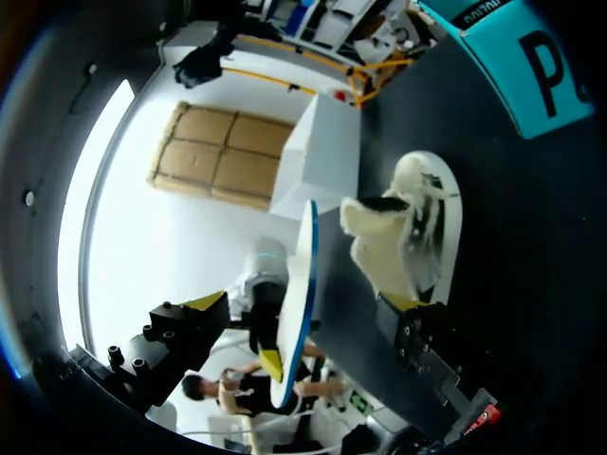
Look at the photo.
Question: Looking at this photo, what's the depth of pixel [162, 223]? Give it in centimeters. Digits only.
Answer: 134.7

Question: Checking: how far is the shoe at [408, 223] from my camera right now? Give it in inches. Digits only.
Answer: 7.0

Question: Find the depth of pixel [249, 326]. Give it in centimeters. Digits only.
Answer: 25.0

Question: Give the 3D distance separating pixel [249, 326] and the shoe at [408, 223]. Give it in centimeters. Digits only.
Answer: 24.0

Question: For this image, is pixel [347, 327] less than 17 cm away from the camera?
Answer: No.

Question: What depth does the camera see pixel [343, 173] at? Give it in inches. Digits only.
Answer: 17.9

